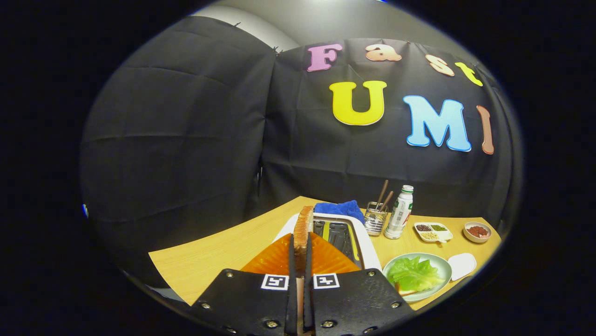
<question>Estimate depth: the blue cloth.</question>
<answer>It's 503 mm away.</answer>
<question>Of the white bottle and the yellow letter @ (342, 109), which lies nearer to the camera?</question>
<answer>Pretty sure it's the white bottle.</answer>
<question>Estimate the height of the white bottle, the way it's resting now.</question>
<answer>It's 192 mm tall.</answer>
